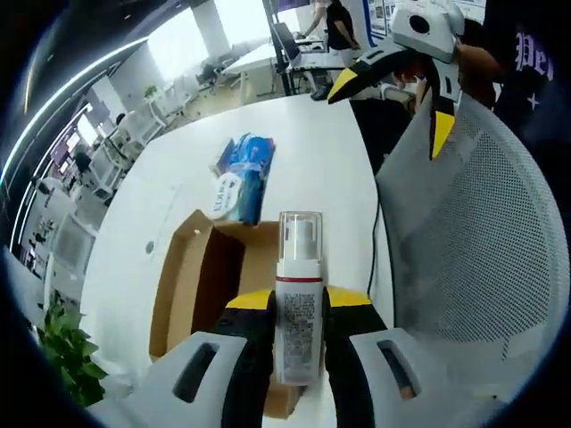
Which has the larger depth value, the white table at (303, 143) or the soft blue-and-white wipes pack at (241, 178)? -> It would be the white table.
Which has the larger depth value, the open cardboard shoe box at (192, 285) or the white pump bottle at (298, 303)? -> It would be the open cardboard shoe box.
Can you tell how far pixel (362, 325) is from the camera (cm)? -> I'd say 6.4 cm.
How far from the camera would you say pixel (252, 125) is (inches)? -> The camera is 25.1 in from pixel (252, 125).
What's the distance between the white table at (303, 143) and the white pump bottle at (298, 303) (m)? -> approx 0.479 m
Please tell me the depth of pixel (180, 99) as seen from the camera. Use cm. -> 261.6 cm from the camera.
